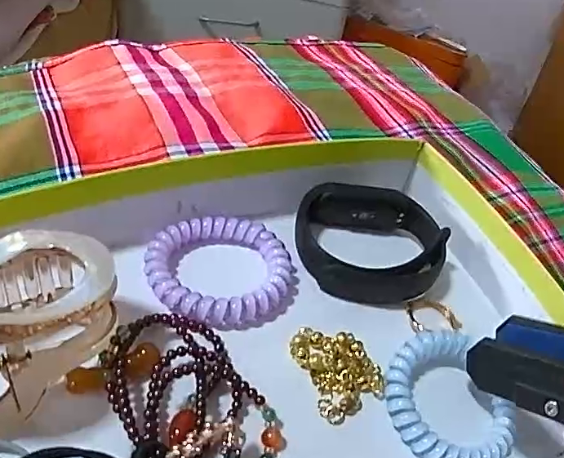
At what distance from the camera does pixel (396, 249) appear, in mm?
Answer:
About 217mm.
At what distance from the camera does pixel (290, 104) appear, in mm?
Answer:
About 285mm.
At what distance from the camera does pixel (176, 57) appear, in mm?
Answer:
About 304mm.
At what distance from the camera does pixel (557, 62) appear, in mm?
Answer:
About 1155mm.
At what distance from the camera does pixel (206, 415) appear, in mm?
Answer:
About 137mm.
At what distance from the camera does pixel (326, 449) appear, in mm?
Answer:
About 141mm.
